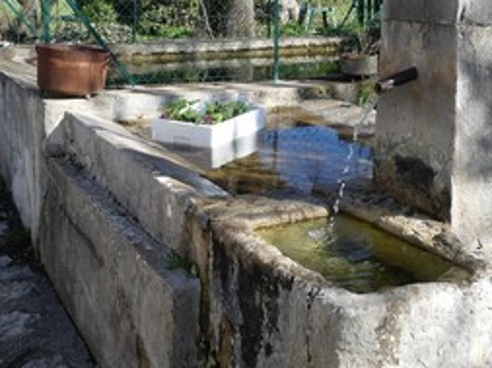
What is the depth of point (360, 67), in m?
6.852
